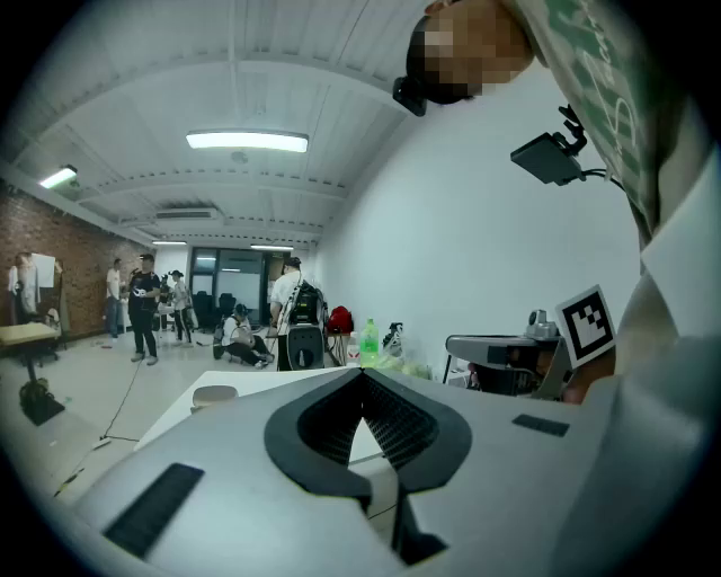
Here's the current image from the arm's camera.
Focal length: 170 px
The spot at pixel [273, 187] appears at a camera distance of 7 feet.
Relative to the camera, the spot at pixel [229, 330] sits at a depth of 7 feet.
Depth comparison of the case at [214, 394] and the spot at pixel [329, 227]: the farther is the spot at pixel [329, 227].
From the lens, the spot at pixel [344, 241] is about 8 feet away.
